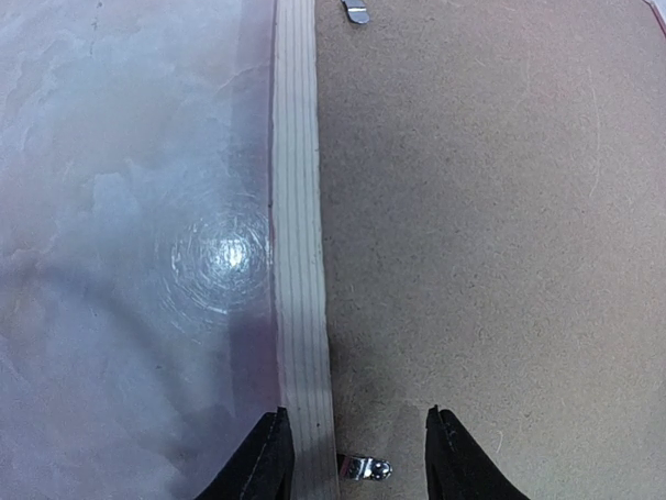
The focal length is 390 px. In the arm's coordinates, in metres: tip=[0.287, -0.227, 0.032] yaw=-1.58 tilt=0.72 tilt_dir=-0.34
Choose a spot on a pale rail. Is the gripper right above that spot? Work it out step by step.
Pale rail: at (299, 248)
Where the gripper would land: (340, 413)
Error right in the picture ~ -0.012 m
Error up in the picture ~ 0.051 m
Picture right, in the arm's axes = (cos(yaw), sin(yaw)) = (cos(-1.58), sin(-1.58)) = (-0.009, -1.000)
Picture up, in the arm's axes = (-sin(yaw), cos(yaw)) = (1.000, -0.009)
Move = error right * picture right + error up * picture up = -0.012 * (-0.009, -1.000) + 0.051 * (1.000, -0.009) = (0.051, 0.012) m
New position = tip + move = (0.287, -0.227) + (0.051, 0.012) = (0.338, -0.215) m
Length of the move = sqrt(0.051**2 + 0.012**2) = 0.052 m
Lined up (within 0.02 m)? 0.052 >= 0.02, so no
